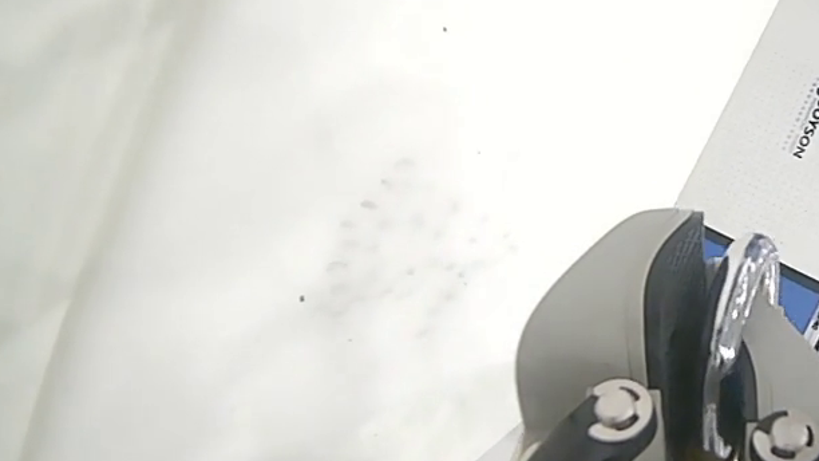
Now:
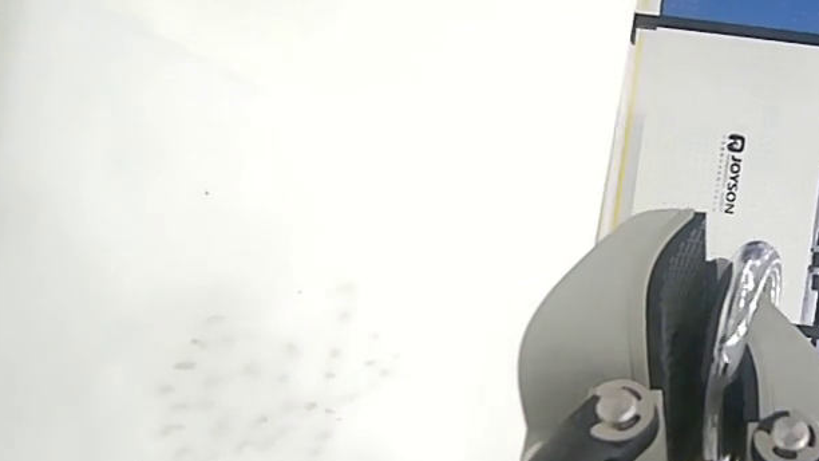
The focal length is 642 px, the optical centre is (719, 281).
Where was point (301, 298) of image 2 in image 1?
[478, 158]
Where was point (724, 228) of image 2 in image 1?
[786, 174]
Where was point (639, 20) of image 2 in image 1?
out of view
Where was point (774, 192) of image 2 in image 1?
out of view
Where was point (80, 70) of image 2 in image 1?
out of view
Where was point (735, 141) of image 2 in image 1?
out of view
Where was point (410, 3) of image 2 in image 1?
out of view
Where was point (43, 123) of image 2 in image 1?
out of view
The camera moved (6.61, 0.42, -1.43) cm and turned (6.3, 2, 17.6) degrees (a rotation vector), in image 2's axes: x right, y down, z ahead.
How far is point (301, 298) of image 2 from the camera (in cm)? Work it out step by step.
In image 1: (478, 158)
Lens distortion: too large to triangulate
Depth ≈ 26.5 cm
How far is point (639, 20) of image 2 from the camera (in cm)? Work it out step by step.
In image 1: out of view, so can't triangulate
Depth ≈ 373.2 cm
